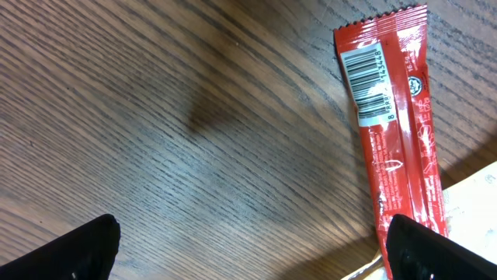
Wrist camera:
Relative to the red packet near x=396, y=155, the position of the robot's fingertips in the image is lower.
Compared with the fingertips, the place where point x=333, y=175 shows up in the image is higher.
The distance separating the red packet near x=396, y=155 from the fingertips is 76 millimetres.
